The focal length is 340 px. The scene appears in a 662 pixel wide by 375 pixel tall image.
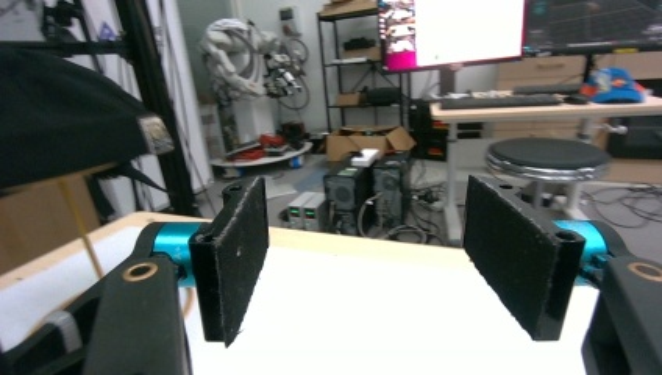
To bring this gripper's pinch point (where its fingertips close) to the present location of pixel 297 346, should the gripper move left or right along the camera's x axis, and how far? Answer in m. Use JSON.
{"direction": "left", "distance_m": 0.040}

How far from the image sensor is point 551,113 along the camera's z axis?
123.0 cm

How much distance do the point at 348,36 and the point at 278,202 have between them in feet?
6.23

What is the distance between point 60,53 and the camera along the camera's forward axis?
3.470 feet

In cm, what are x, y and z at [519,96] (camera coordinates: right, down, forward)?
(80.7, -39.0, 145.0)

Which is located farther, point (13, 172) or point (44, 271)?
point (44, 271)

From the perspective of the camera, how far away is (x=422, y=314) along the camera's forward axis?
0.33m

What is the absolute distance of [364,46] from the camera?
3168 millimetres

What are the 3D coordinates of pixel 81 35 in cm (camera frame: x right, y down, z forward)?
(-80.9, -49.3, 109.4)

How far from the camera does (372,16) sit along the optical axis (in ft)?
10.37

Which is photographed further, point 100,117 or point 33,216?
point 33,216

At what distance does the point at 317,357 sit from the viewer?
11.73 inches

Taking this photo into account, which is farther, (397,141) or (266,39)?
(266,39)

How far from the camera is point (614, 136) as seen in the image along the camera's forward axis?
2152mm

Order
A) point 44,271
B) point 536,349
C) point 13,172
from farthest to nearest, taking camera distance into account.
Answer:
point 44,271 → point 536,349 → point 13,172

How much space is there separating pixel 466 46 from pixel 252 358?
5.319ft

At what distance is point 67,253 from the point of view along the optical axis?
0.57 metres

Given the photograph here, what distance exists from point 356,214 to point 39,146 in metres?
1.50

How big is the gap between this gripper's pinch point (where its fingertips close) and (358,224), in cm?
160.0

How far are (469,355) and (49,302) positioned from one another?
47.6 centimetres

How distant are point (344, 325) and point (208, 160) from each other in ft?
8.57

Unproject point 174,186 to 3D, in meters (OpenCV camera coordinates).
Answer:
(-0.661, -0.001, 1.425)

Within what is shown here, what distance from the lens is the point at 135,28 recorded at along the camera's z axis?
1208 millimetres

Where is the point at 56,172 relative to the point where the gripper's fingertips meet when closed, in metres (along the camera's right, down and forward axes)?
(-0.208, -0.017, 0.132)

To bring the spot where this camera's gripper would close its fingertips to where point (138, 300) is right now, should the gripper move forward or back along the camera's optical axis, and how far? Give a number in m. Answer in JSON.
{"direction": "back", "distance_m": 0.056}

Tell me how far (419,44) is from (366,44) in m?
1.70

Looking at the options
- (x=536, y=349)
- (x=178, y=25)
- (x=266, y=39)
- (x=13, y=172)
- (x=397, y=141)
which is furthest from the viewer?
(x=266, y=39)
